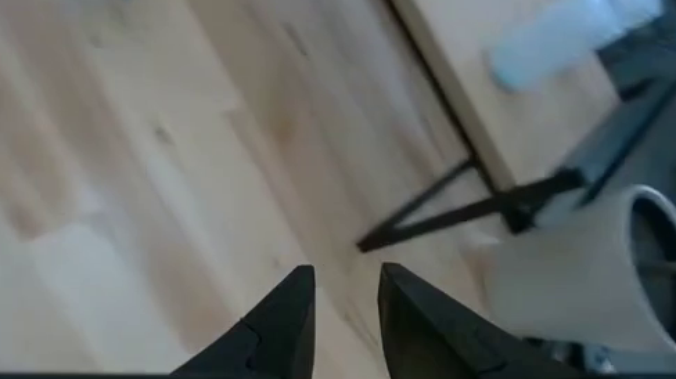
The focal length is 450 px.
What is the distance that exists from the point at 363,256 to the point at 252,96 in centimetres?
15.4

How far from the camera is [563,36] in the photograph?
251 mm

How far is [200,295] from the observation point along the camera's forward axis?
0.904ft

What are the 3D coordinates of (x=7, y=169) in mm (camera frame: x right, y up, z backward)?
(-181, 11, -232)

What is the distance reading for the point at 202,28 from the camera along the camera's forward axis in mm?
337

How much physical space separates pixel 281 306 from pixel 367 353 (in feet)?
0.93

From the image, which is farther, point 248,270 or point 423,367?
point 248,270

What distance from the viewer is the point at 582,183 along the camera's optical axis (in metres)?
0.23

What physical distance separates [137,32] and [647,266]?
1.380ft

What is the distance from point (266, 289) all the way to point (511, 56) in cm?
21.2

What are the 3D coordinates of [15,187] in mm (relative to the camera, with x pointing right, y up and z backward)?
(-176, 1, -233)

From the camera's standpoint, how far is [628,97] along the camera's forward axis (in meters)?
0.38

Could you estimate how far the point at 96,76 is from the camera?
0.909 ft

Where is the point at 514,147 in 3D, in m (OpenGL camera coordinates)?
(0.099, 0.024, -0.263)

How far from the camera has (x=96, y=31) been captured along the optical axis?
0.938 feet

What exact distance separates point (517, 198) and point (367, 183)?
0.15 m

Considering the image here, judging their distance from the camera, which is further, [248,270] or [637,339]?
[637,339]

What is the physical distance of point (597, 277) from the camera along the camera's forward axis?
0.34 meters

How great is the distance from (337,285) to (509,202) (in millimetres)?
141

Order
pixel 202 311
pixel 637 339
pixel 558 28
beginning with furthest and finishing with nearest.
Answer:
1. pixel 637 339
2. pixel 202 311
3. pixel 558 28

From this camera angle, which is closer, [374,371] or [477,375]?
[477,375]

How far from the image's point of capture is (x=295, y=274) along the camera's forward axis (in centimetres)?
9.7

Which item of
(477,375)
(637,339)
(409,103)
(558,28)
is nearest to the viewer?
(477,375)
